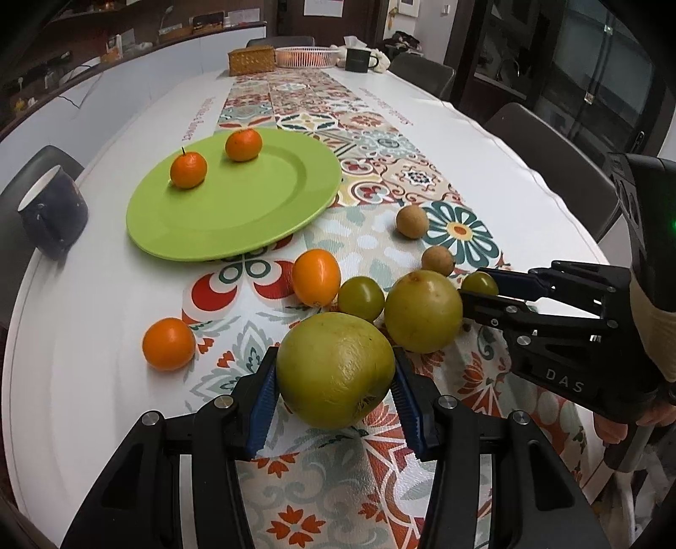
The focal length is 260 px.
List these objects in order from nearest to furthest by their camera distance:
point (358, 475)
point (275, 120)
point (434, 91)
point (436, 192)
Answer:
point (358, 475)
point (436, 192)
point (275, 120)
point (434, 91)

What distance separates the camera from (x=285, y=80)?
0.539 m

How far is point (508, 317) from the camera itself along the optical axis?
0.374 ft

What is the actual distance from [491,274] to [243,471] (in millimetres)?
203

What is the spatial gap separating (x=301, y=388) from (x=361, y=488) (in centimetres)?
8.5

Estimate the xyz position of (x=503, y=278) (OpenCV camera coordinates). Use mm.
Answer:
(118, -6, 155)

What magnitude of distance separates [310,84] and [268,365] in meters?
0.683

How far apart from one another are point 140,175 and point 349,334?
358 mm

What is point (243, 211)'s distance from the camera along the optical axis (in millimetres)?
211

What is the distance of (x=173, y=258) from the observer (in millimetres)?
159

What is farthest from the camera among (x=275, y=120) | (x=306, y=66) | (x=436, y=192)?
(x=306, y=66)

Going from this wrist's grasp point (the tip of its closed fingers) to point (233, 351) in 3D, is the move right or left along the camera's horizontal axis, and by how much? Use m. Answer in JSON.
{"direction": "left", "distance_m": 0.063}

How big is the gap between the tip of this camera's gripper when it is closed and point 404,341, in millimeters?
40

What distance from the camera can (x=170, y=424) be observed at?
0.213 ft

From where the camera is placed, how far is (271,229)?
184mm

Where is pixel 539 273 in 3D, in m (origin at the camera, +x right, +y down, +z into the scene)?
(0.144, -0.009, 0.141)

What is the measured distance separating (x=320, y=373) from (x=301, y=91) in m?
0.607

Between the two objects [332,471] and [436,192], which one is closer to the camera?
[332,471]

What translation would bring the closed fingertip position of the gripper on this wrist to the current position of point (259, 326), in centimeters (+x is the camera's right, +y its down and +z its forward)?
(-4.9, -1.0, 3.1)

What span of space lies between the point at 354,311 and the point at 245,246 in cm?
8.6

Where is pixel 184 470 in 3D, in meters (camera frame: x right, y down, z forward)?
(-0.088, 0.107, 0.104)

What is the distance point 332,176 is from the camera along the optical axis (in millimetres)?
225

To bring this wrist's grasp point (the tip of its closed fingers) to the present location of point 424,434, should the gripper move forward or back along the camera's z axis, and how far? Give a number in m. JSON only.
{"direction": "back", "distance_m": 0.065}

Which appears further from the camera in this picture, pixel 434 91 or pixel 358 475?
pixel 434 91

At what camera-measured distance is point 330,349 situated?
0.287 ft

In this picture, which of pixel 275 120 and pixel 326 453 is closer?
pixel 326 453

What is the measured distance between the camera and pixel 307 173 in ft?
0.779
